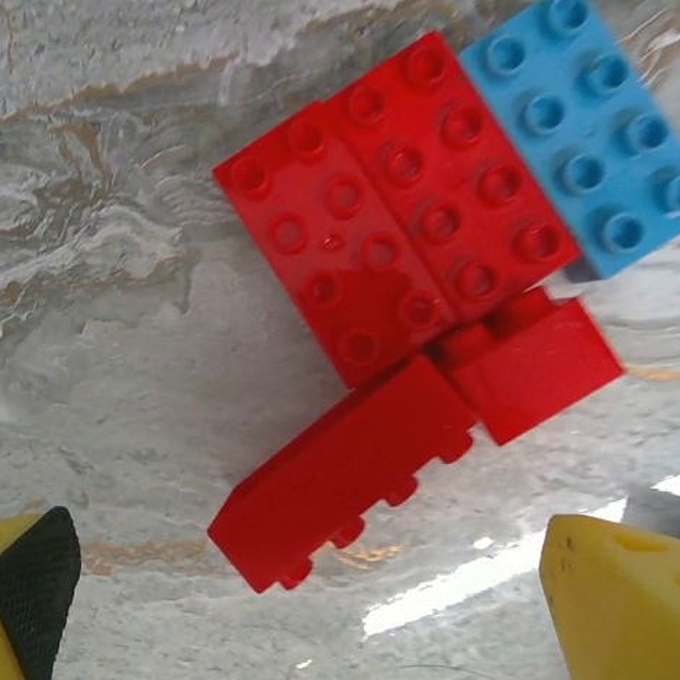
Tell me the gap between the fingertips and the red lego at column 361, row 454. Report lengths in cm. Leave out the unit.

3.7

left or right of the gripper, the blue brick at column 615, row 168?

right

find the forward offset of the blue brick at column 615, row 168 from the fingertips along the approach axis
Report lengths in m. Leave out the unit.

0.065

